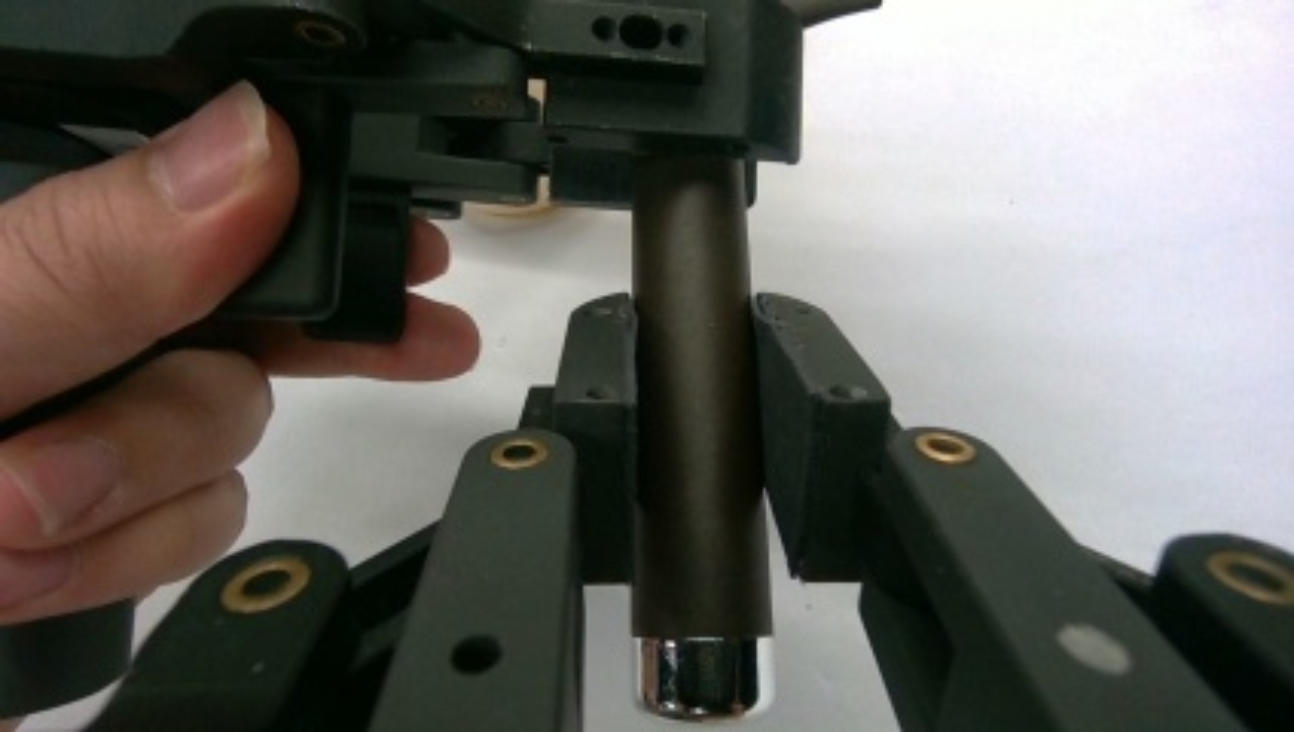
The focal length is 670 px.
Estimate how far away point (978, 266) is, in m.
0.206
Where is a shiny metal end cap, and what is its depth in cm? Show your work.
Position in the image: (703, 675)
Edge pixels: (639, 680), (770, 680)
Span in the image = 770 − 639 = 131 px
True span ≈ 1.6 cm
Distance = focal length × true span / span in the image = 670 × 1.6 / 131 = 8.2 cm
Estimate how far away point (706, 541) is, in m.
0.083
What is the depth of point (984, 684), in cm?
4.9
